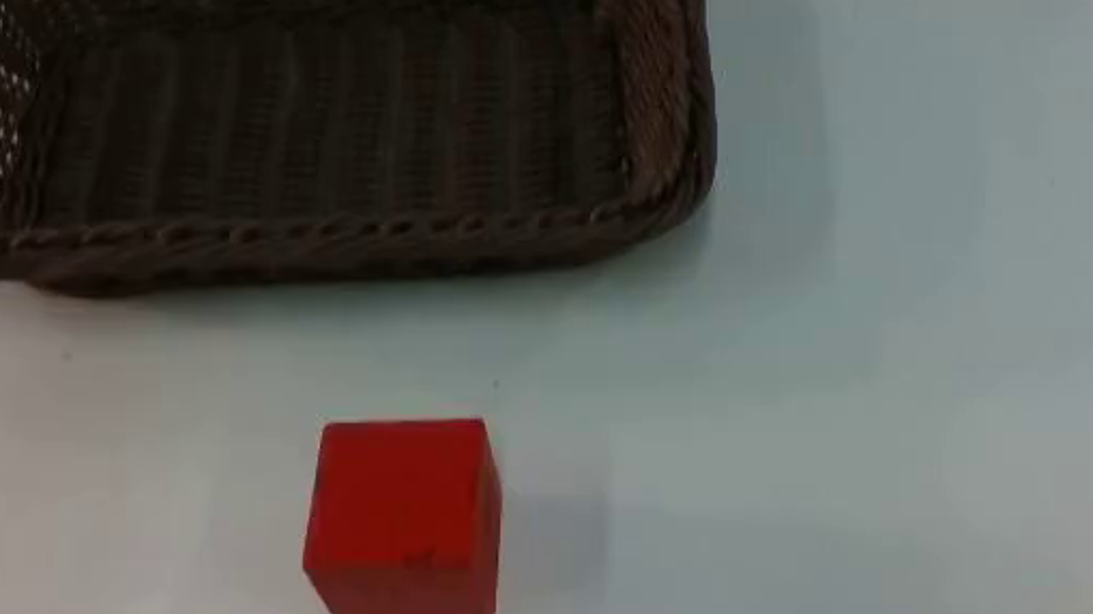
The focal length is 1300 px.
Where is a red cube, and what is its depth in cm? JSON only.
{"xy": [404, 527], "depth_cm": 37.5}
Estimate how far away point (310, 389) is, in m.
0.46
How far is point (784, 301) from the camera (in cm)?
46.7
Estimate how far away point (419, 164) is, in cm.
49.8
